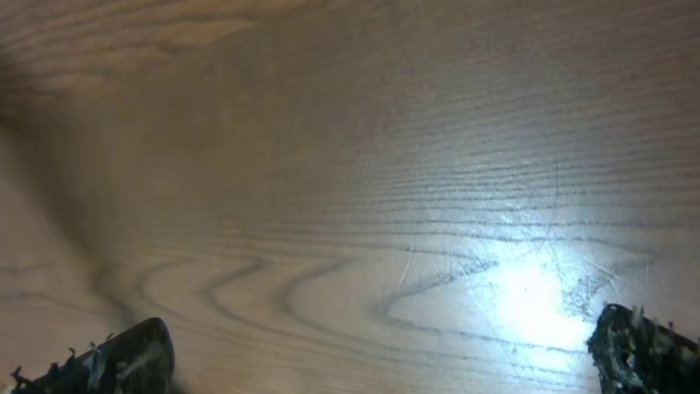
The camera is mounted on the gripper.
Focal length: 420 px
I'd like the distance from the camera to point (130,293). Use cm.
49.2 centimeters
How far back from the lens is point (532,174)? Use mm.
235 millimeters
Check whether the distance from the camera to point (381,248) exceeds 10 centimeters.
yes
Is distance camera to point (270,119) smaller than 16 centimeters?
no
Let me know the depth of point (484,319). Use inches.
11.1 inches
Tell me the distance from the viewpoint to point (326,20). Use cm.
26.4 centimeters
